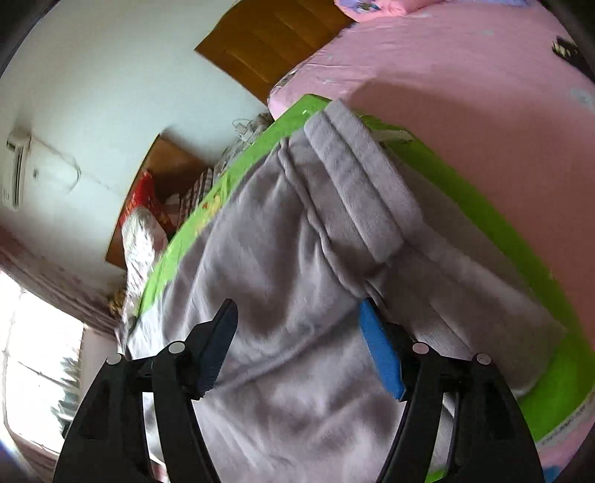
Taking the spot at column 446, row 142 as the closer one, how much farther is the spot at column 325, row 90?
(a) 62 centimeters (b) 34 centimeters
b
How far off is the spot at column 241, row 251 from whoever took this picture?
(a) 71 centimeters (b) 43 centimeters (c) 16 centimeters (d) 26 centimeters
c
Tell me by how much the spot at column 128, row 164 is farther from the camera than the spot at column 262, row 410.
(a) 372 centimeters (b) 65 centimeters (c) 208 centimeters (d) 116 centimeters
d
